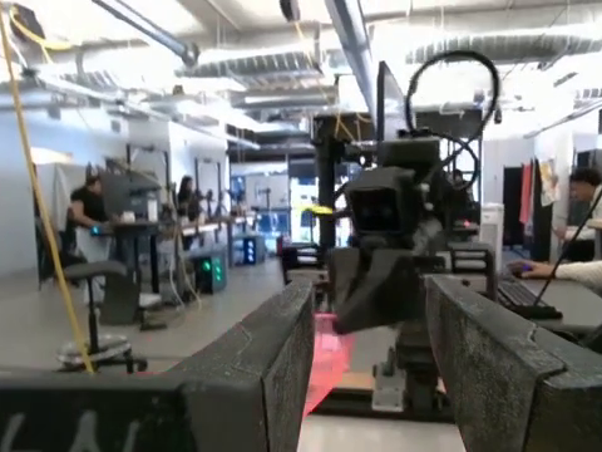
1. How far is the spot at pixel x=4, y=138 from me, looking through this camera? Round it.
550 cm
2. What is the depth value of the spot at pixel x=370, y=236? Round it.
35 cm
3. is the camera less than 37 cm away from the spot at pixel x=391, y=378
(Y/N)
N
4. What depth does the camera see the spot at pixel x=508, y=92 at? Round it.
502 cm
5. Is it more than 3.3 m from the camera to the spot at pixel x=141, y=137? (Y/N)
Y
